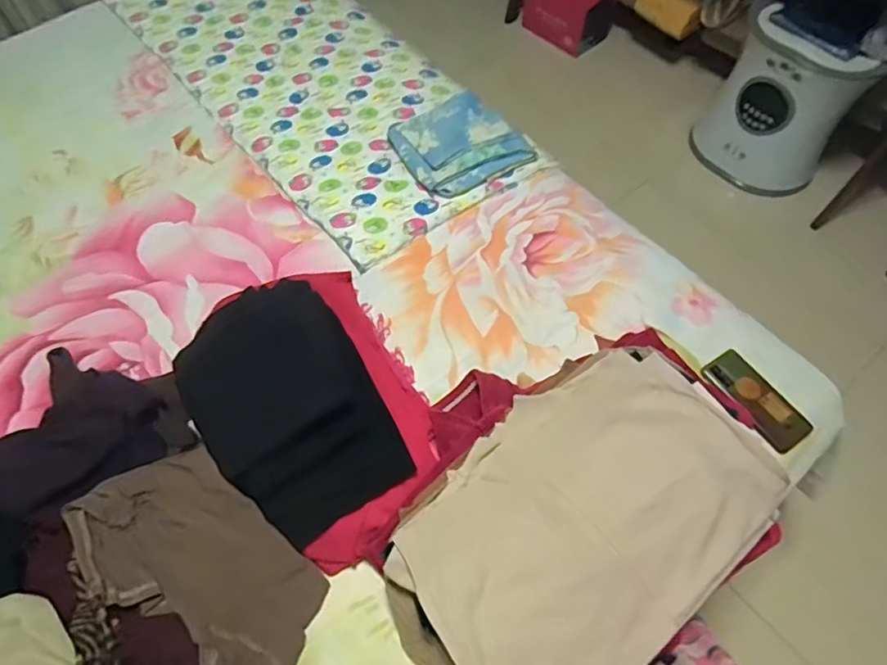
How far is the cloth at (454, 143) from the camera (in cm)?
107.0
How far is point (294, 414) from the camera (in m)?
0.681
